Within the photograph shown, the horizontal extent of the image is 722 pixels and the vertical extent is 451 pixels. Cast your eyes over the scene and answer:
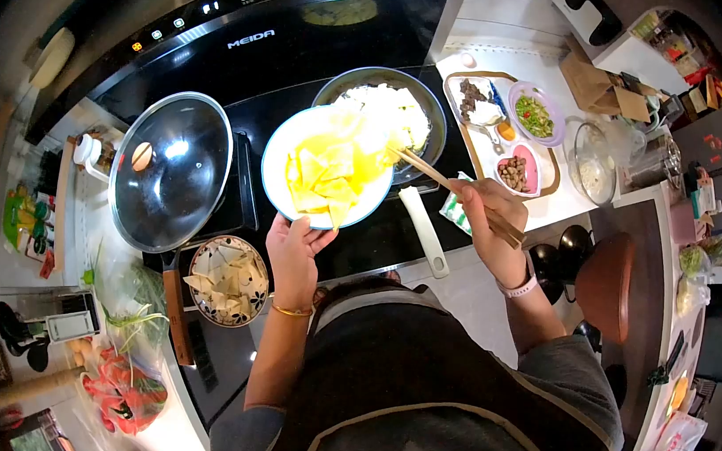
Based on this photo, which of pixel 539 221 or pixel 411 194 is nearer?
pixel 411 194

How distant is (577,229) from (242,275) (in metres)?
1.776

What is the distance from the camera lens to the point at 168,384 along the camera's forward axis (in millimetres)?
497

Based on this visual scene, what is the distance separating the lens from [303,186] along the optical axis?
395mm

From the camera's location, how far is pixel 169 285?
0.393 m

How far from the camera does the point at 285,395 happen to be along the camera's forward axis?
0.311m

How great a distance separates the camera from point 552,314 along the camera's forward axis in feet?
1.000

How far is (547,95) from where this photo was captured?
1.978 ft

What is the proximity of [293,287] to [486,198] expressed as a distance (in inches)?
9.70

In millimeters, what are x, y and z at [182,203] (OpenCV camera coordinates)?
(-397, -52, 513)

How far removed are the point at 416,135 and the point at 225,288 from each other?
52.9cm

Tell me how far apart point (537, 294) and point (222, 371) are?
39.15 inches

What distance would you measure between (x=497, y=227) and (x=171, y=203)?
0.620m

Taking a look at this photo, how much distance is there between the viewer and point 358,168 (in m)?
0.407

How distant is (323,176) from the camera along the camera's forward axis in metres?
0.398

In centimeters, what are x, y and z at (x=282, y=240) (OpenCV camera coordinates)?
(-10.2, 1.9, 34.6)

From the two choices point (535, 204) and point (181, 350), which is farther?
point (535, 204)

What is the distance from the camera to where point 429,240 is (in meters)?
0.458

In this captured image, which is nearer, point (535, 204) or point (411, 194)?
point (411, 194)

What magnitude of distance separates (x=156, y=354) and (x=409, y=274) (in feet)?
3.693

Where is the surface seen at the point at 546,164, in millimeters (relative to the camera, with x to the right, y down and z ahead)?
(511, -170, 614)
